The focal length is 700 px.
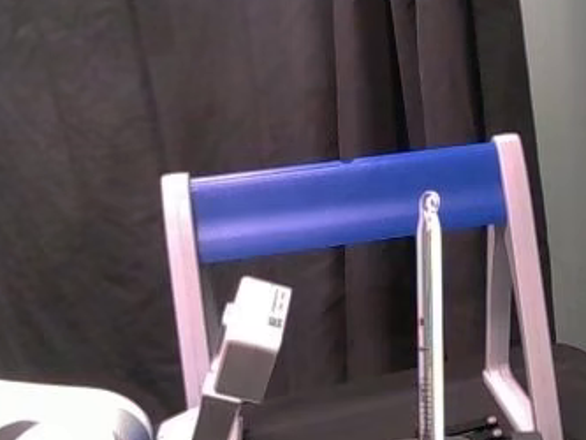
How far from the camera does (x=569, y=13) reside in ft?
3.809

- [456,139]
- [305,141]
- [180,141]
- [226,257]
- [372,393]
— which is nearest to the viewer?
[226,257]

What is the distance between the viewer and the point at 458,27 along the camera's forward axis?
0.881 m

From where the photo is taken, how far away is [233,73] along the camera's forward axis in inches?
48.05

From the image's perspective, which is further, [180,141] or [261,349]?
[180,141]

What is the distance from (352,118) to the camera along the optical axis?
1.073 m

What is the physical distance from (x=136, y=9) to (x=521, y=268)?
909mm

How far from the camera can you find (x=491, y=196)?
0.570 m

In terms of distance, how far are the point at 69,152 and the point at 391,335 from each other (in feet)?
2.218

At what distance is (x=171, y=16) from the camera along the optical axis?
4.021 ft

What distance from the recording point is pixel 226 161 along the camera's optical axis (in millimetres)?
1257

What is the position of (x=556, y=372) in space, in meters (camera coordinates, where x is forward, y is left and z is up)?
(0.730, -0.289, -0.167)

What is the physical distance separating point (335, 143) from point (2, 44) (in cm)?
63.6

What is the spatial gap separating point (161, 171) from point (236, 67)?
236 millimetres

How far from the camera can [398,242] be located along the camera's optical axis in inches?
43.28

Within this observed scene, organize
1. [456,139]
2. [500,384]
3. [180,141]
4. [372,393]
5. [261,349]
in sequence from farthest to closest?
[180,141] → [456,139] → [372,393] → [500,384] → [261,349]

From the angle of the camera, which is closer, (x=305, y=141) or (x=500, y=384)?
(x=500, y=384)

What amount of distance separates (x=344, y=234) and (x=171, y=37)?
0.782 m

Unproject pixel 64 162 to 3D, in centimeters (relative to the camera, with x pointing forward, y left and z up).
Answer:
(133.2, 41.3, 10.5)

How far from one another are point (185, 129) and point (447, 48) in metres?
0.544

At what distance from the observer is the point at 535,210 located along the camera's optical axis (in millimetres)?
933

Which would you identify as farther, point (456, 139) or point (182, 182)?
point (456, 139)

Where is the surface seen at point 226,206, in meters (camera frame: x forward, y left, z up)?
(0.568, 0.052, 0.011)
